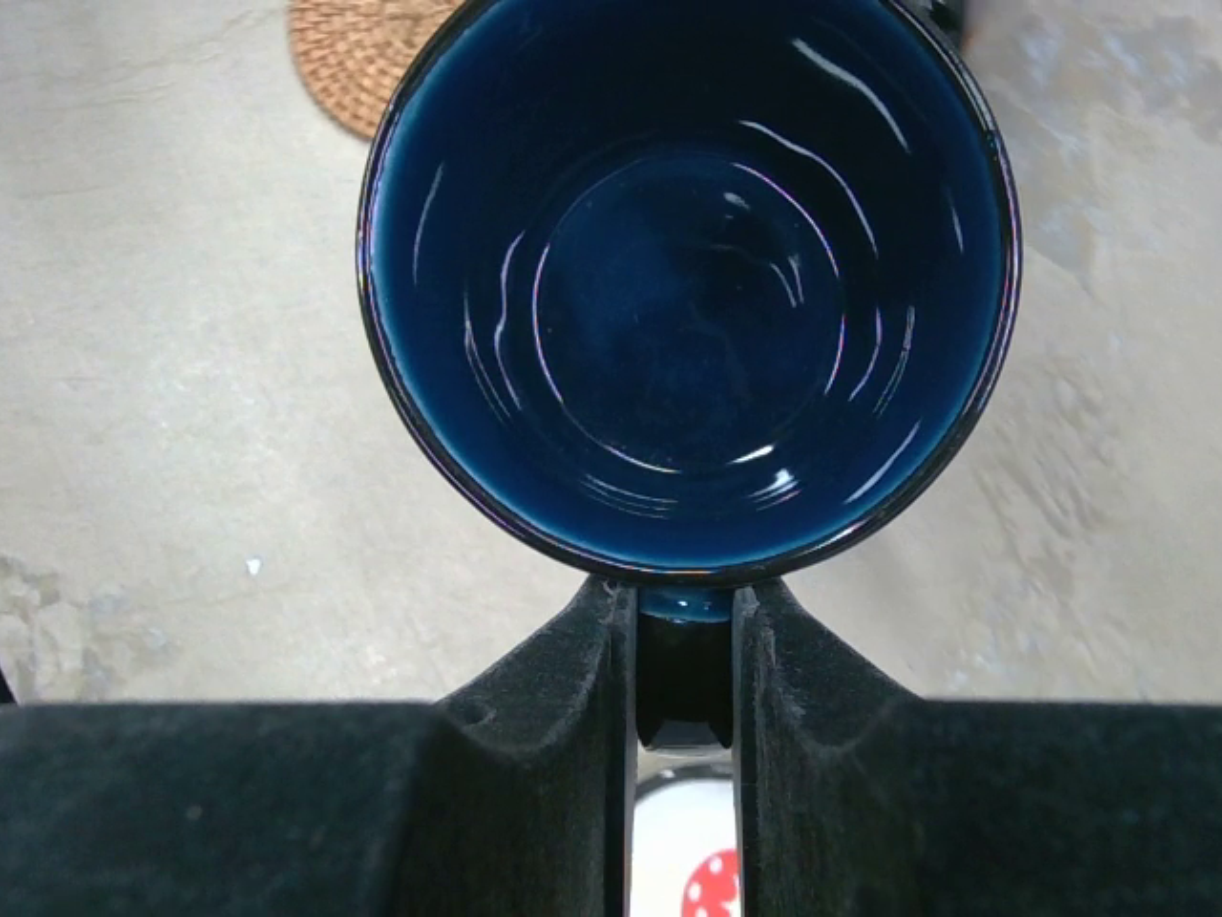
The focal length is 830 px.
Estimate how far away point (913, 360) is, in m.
0.131
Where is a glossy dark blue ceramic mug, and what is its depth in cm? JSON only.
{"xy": [688, 211], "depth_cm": 15.2}
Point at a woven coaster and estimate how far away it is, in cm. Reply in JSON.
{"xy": [356, 39], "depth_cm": 31.4}
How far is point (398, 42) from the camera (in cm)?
31.4
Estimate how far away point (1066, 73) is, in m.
0.330
